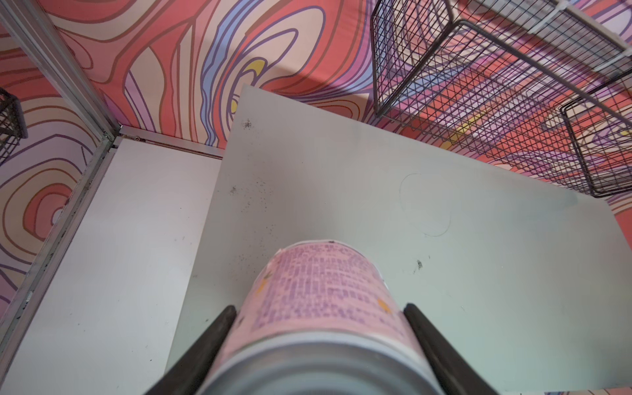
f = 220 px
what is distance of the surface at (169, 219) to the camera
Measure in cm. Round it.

about 45 centimetres

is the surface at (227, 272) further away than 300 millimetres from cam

no

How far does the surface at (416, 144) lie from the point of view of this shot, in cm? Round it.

about 24 centimetres

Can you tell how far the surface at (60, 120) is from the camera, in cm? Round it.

about 40 centimetres

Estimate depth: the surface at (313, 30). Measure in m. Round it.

about 0.32 metres

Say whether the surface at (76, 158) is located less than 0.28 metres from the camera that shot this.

no

